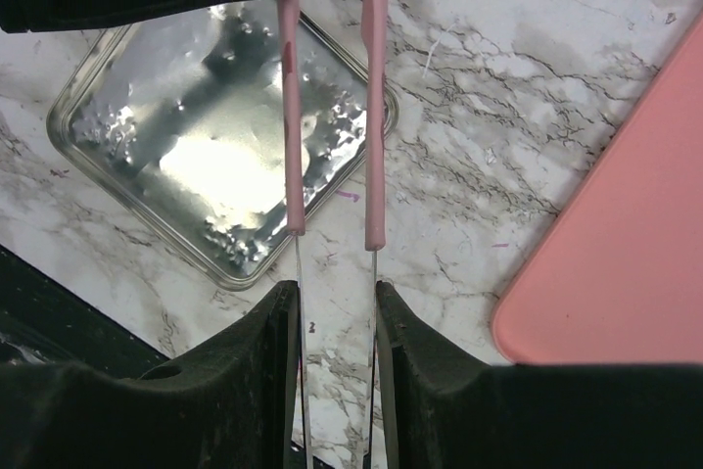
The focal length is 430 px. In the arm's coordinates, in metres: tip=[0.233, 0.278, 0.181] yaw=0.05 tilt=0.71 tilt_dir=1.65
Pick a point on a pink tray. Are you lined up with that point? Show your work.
Pink tray: pixel (636, 288)
Spot straight below the gripper: (352, 225)
Error right in the image ≈ 0.213 m
Error up in the image ≈ -0.049 m
Image right, in the arm's axes = (cos(yaw), sin(yaw)) = (cos(0.05), sin(0.05)) = (0.999, 0.050)
Image up, in the arm's axes = (-sin(yaw), cos(yaw)) = (-0.050, 0.999)
Move = error right * image right + error up * image up = 0.213 * (0.999, 0.050) + (-0.049) * (-0.050, 0.999) = (0.215, -0.038) m
Goal = tip + move = (0.233, 0.278) + (0.215, -0.038) = (0.448, 0.240) m
Distance to move = sqrt(0.215^2 + (-0.038)^2) = 0.218 m
Lined up (within 0.02 m)? 0.218 >= 0.02, so no
